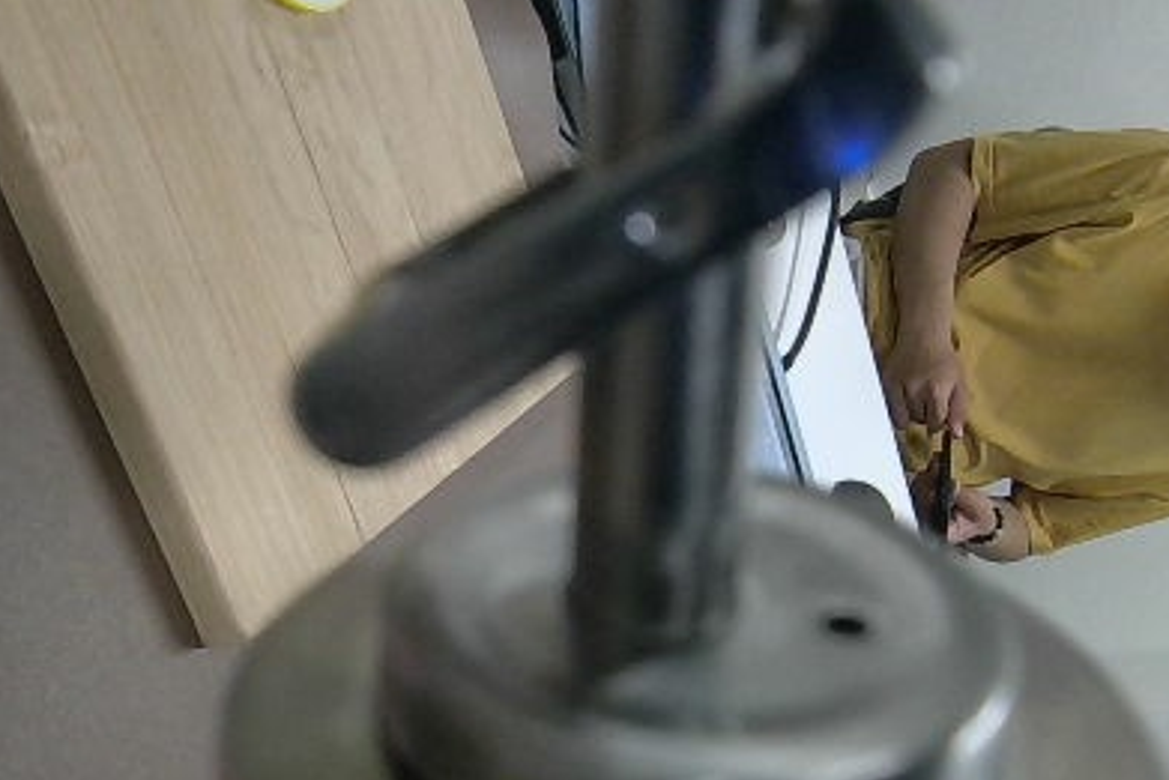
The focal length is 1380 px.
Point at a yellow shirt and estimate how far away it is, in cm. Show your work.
Position in the image: (1113, 240)
Opposite edges: (1122, 132), (1122, 527)
Size in the image = 527 - 132 = 395 px
Real size ~ 51.4 cm
Distance from the camera = focal length * real size / size in the image = 1380 * 51.4 / 395 = 179.6 cm
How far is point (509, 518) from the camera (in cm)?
15.6
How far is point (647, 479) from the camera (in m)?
0.127
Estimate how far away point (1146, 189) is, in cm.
161.5
